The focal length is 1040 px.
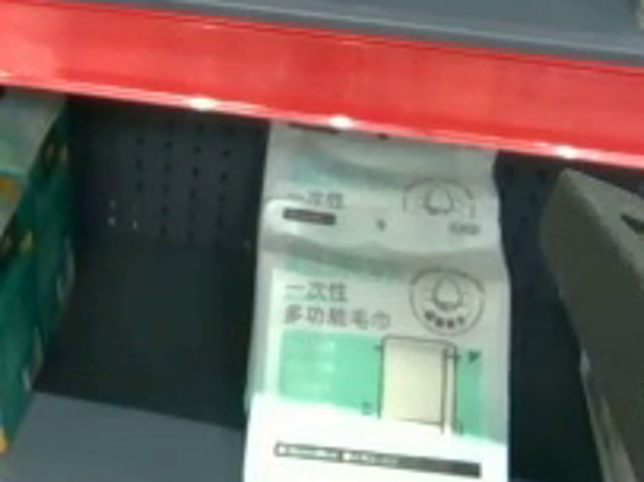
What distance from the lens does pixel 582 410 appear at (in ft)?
2.687

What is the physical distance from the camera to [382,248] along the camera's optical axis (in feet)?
2.423

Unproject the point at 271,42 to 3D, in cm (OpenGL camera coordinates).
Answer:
(-2.2, 8.2, -43.8)

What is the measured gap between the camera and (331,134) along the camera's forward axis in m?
0.789

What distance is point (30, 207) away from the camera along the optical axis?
650 mm

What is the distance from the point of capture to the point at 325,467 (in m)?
0.686

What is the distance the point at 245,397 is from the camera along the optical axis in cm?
76.3

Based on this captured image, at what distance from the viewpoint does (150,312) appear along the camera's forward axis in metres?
0.803

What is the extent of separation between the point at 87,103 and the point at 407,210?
255 mm

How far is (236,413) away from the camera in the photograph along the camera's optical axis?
0.750m

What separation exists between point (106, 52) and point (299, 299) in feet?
1.016

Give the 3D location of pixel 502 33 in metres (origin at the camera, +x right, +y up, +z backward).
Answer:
(0.069, 0.083, -0.444)

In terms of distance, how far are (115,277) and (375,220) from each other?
0.214 metres

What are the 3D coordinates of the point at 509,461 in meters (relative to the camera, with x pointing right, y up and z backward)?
(0.127, -0.157, -0.784)

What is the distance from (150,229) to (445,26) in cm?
46.5

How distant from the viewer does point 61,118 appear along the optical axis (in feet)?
2.286
